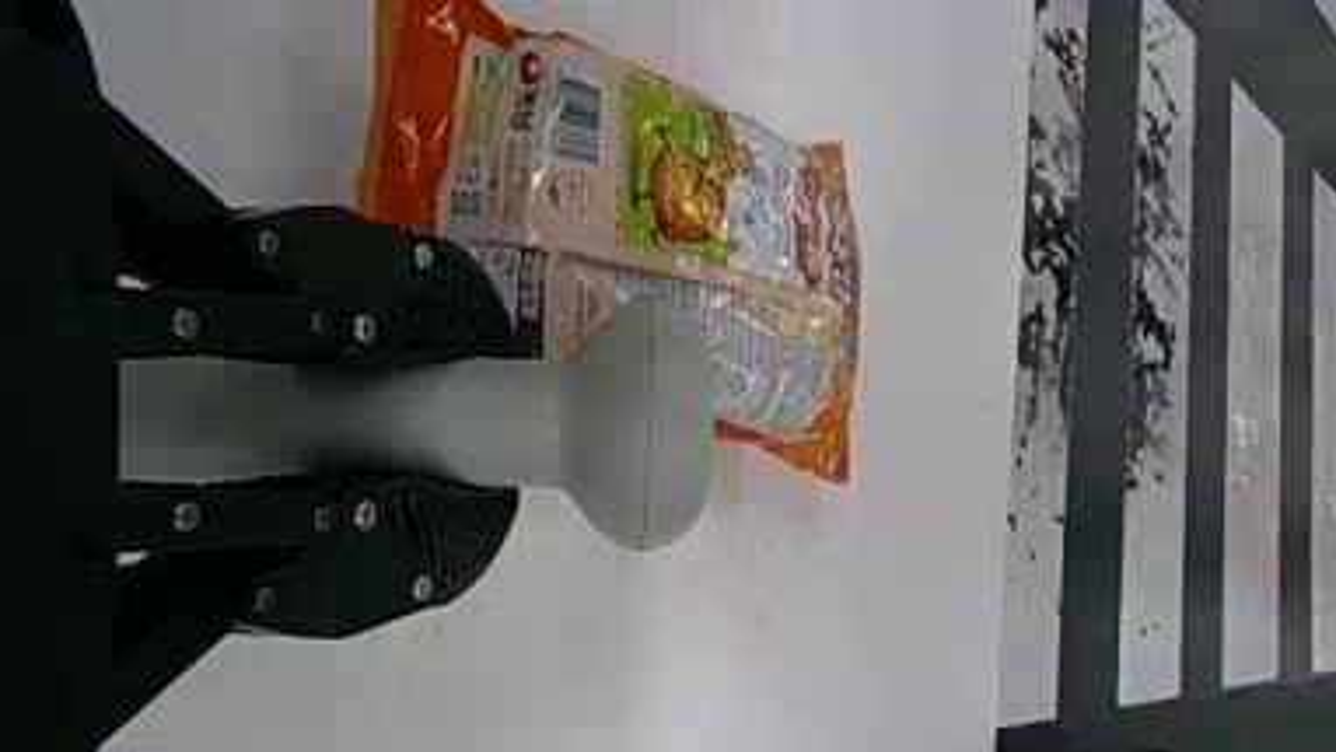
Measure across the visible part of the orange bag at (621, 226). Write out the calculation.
Physical size ≈ 21.3 cm
Opposite edges: (373, 123), (857, 324)
Apparent size = √((857 - 373)² + (324 - 123)²) = 524 px
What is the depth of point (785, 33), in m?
0.427
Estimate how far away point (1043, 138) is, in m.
2.003
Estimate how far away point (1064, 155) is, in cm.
205.9
